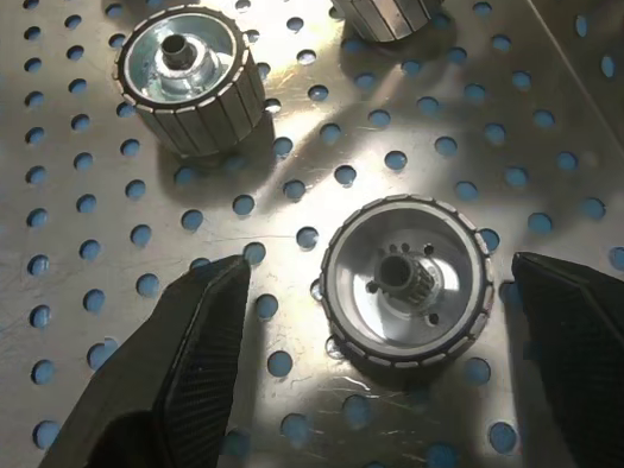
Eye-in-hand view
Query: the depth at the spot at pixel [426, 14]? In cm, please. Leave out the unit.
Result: 13.5
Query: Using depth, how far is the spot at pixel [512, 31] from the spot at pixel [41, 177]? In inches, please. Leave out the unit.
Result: 5.9
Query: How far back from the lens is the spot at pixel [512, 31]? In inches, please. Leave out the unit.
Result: 5.4
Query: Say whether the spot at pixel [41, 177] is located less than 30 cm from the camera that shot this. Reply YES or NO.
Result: YES
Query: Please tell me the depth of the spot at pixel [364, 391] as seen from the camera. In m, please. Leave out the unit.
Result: 0.106
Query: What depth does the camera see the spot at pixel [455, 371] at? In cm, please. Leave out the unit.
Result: 10.4
